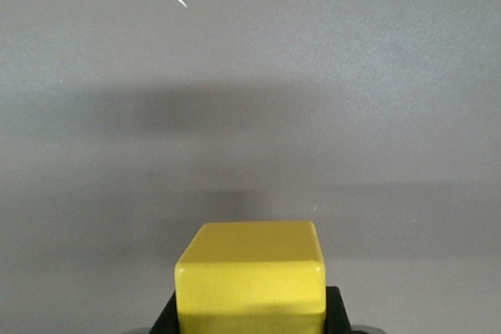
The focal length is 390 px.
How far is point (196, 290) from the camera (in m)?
0.125
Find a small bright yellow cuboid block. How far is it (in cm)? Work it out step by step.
Location: (250, 278)
Edge pixels: (178, 312), (324, 308)
Apparent span = √((324 - 178)² + (312 - 308)²) = 146 px
Real span ≈ 4.8 cm
Distance = focal length · real span / apparent span = 390 · 4.8 / 146 = 12.8 cm
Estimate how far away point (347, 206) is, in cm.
24.9
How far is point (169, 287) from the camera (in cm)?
26.3
